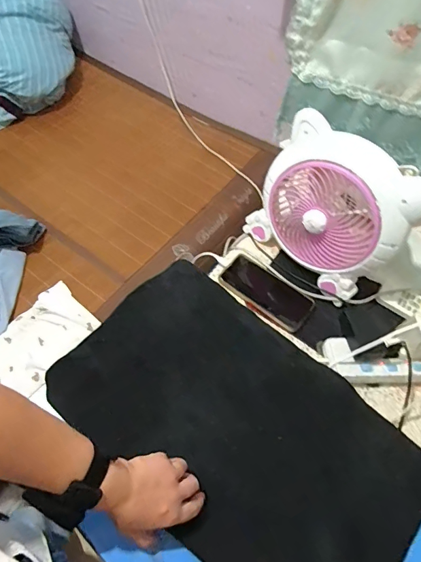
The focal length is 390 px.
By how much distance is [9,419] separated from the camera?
335 mm

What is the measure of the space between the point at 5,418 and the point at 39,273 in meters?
0.752

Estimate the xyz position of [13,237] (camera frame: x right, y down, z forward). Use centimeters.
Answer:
(-53.2, -11.6, 99.8)

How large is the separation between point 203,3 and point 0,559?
1.364m

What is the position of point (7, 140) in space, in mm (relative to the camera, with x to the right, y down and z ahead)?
(-692, -477, 1249)

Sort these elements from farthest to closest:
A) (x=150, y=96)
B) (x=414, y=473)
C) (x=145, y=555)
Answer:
(x=150, y=96) > (x=414, y=473) > (x=145, y=555)

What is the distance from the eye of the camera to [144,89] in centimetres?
146.3

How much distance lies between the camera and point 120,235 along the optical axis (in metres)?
1.156

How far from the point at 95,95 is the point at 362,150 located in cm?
111.7

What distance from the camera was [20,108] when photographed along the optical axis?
1.278 m

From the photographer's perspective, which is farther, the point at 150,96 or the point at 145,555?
the point at 150,96

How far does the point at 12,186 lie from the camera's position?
1181 millimetres

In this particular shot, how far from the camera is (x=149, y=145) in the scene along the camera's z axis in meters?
1.326

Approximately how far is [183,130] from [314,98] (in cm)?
71.0

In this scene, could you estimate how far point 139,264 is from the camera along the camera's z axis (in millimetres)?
1098

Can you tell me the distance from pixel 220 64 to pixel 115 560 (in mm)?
1325

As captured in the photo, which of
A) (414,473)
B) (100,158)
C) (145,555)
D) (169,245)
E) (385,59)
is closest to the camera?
(145,555)

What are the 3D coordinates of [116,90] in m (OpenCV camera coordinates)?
(-0.352, -0.700, 1.400)

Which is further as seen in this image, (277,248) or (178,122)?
(178,122)

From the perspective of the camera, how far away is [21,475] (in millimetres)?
338

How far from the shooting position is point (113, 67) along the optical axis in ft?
4.796

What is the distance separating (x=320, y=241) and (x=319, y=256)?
4.1cm

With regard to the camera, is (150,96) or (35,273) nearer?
(35,273)
